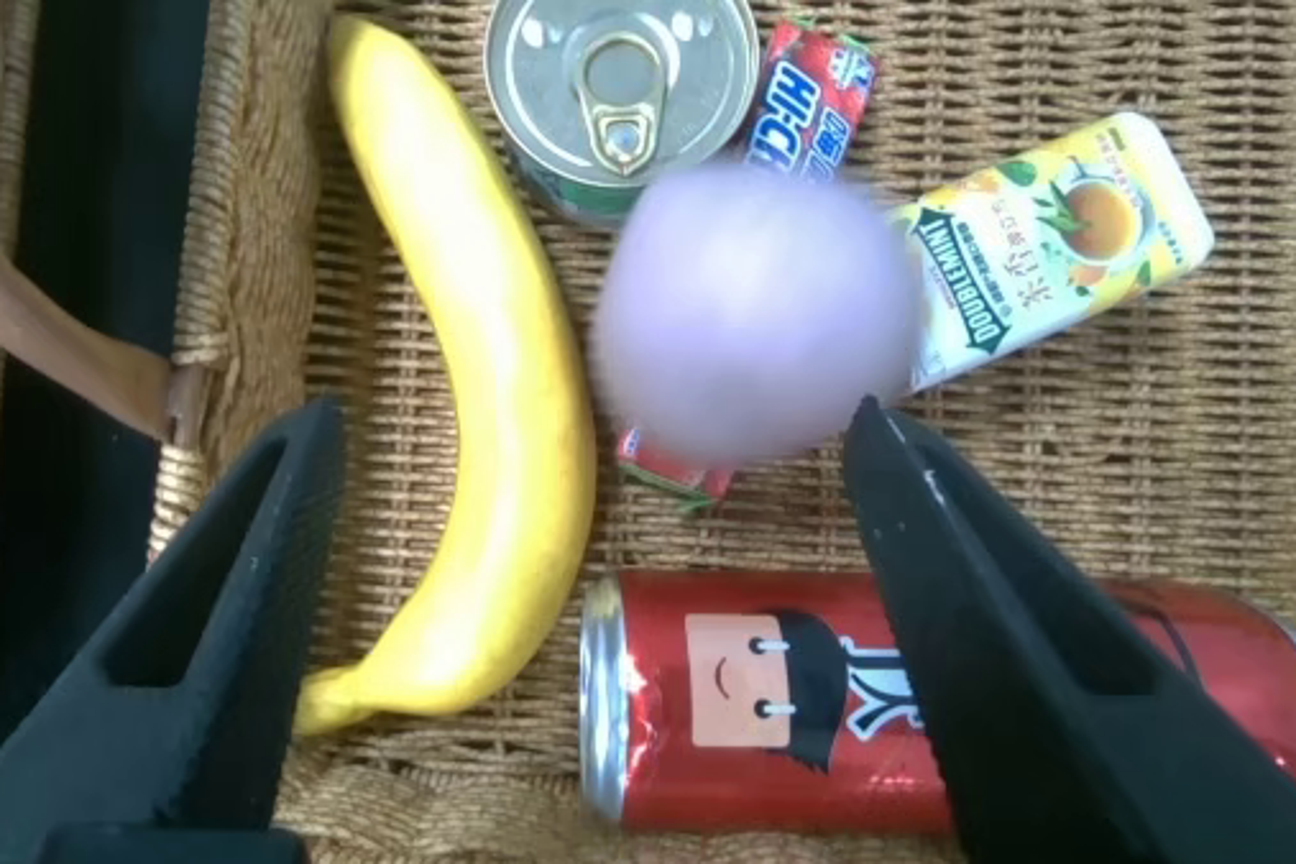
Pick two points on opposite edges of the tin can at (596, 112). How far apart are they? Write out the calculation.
Real size ~ 5.3 cm
Edges: (499, 112), (745, 112)
Apparent size = 745 - 499 = 246 px
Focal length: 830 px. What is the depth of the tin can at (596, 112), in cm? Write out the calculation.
Distance = focal length * real size / apparent size = 830 * 5.3 / 246 = 17.9 cm
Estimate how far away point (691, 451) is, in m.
0.187
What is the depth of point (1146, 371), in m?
0.229
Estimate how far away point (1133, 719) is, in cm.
7.4
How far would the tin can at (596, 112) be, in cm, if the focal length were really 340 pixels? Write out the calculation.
Distance = focal length * real size / apparent size = 340 * 5.3 / 246 = 7.3 cm
